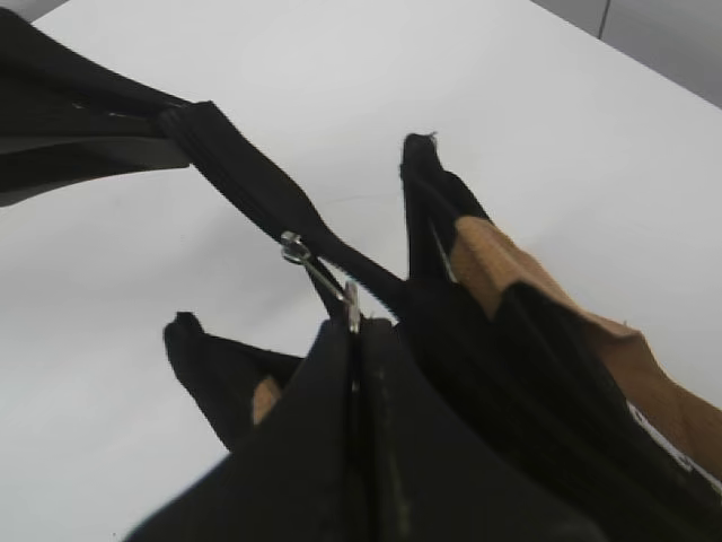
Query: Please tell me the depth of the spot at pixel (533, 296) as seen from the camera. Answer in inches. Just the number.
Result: 5.5
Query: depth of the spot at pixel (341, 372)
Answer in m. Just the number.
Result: 0.095
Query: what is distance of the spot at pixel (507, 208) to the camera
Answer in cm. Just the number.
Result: 35.2
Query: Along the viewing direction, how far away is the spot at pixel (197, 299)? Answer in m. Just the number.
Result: 0.366
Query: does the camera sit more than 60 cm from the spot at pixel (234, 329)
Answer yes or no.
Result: No
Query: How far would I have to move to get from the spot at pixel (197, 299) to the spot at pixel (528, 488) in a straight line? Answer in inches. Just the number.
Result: 12.9
